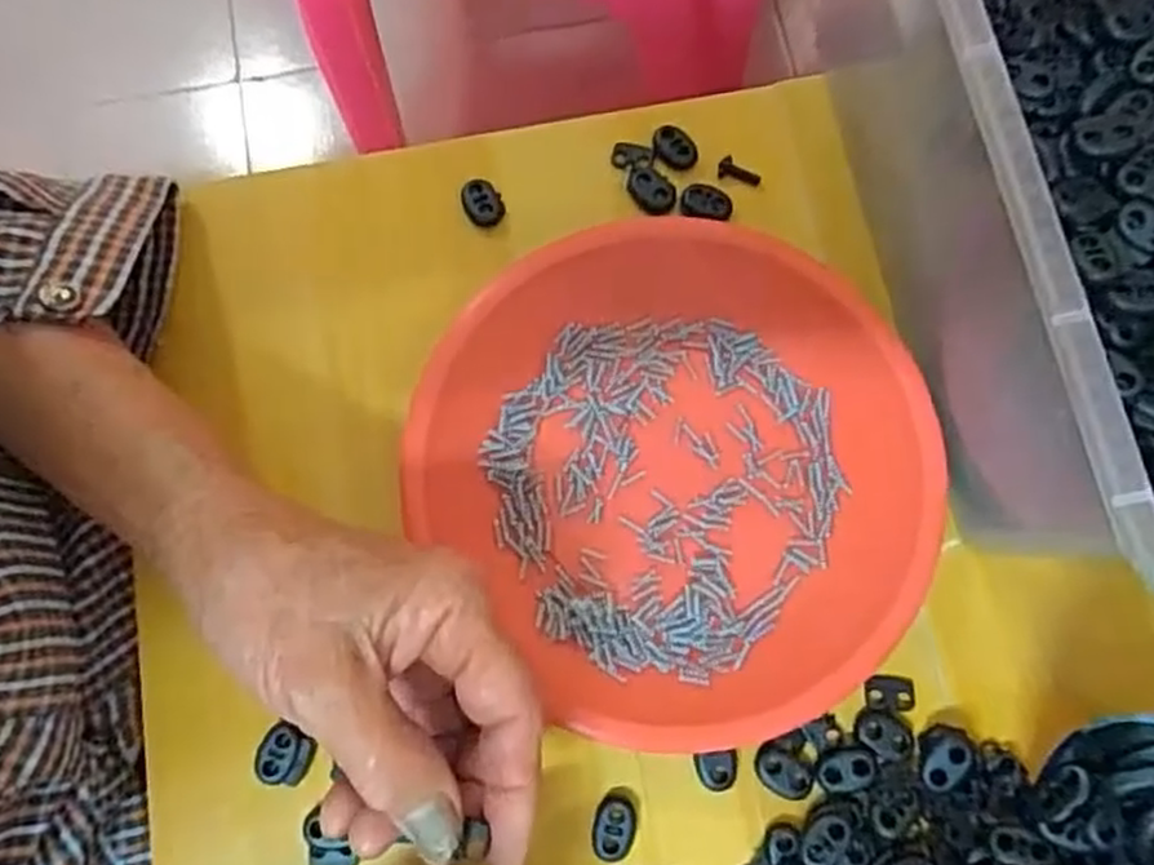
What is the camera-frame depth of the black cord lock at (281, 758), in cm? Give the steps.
Edges: (295, 725), (265, 785)
True size across the view ≈ 2.4 cm
Size in the image = sqrt((295 - 265)^2 + (785 - 725)^2) = 67 px
Focal length ≈ 880 px
Distance = focal length * true size / size in the image = 880 * 2.4 / 67 = 31.5 cm
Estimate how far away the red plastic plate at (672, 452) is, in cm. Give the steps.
Edges: (400, 483), (948, 483)
True size across the view ≈ 20.8 cm
Size in the image = 948 - 400 = 548 px
Distance = focal length * true size / size in the image = 880 * 20.8 / 548 = 33.4 cm
